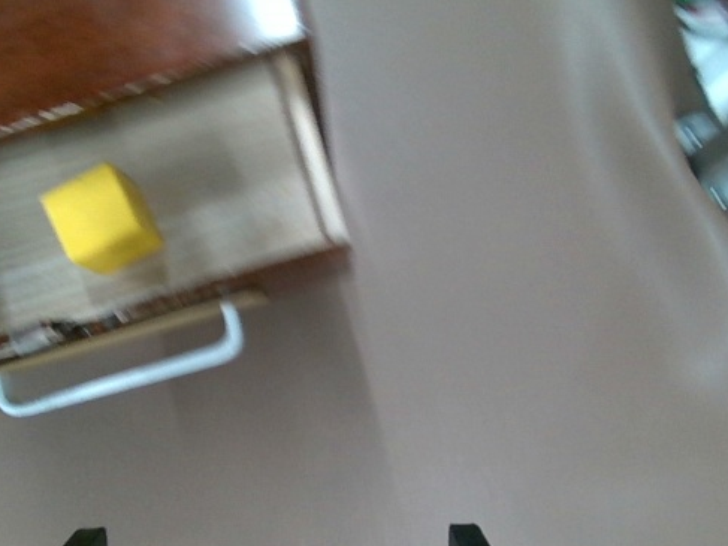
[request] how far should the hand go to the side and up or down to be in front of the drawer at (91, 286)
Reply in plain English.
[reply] Translate 5.7 inches to the left and 2.3 inches up.
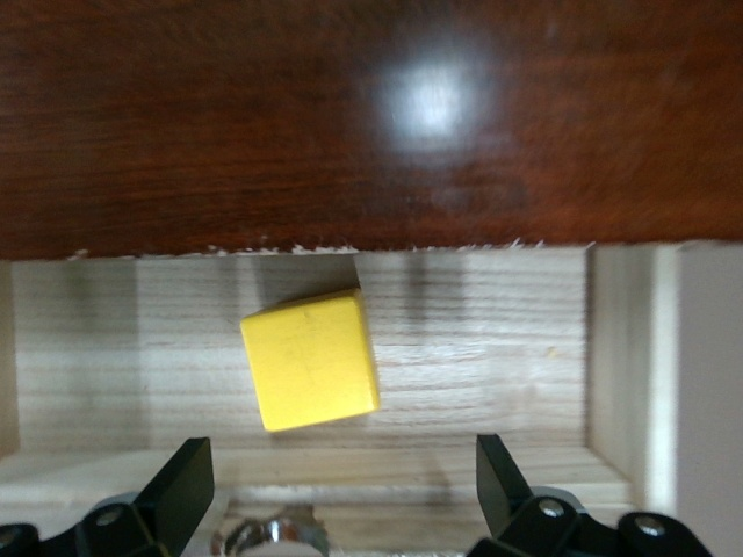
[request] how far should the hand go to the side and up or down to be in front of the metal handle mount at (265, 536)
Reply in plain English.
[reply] Translate 1.3 inches to the left and 1.9 inches down.
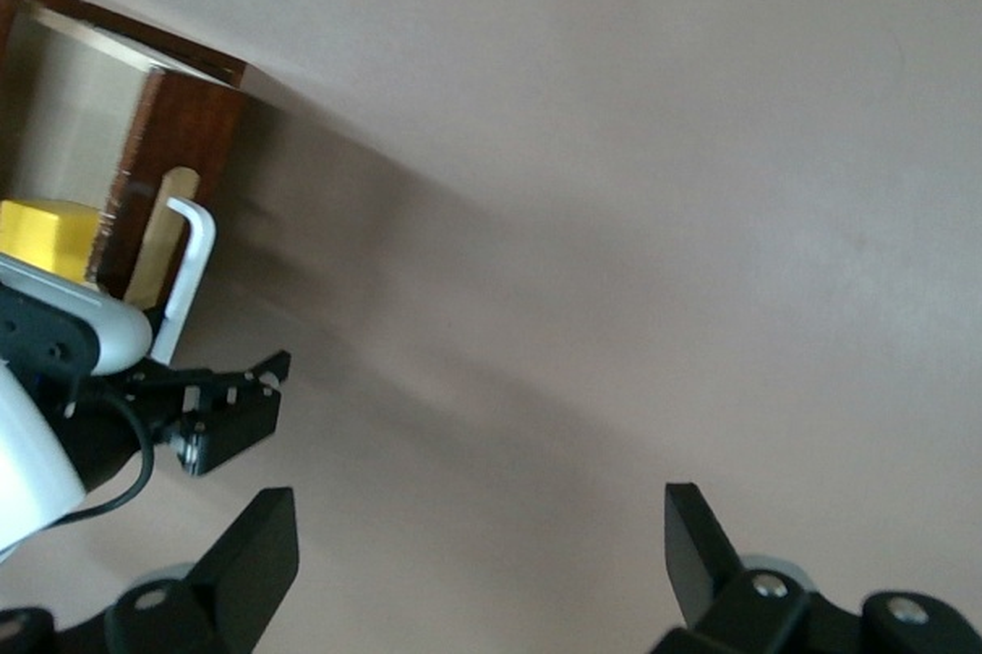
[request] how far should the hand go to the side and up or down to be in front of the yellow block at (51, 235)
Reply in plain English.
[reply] Translate 11.7 inches to the left and 2.1 inches up.
